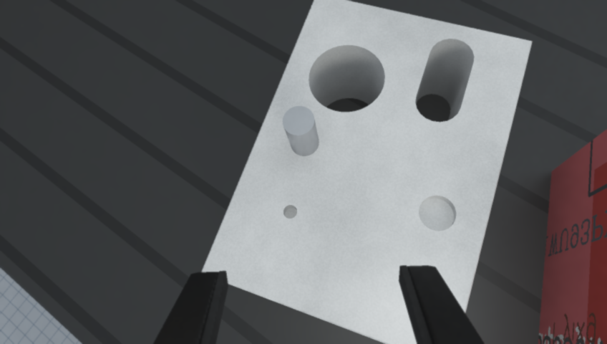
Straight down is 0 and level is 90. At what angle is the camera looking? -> Approximately 20°.
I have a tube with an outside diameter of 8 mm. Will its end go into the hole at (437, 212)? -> Yes.
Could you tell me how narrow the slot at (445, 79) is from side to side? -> Approximately 19 mm.
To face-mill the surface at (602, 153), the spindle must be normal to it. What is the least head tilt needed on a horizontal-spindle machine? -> Approximately 0°.
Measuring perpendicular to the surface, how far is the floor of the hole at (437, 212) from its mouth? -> Approximately 4 mm.
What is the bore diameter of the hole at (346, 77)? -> Approximately 33 mm.
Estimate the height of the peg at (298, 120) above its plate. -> Approximately 22 mm.
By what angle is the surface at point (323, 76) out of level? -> Approximately 90°.
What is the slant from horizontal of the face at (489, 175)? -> Approximately 0°.
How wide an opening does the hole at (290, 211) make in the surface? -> Approximately 6 mm.
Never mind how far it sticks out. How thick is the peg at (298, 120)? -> Approximately 12 mm.
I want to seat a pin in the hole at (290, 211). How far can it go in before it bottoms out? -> Approximately 5 mm.
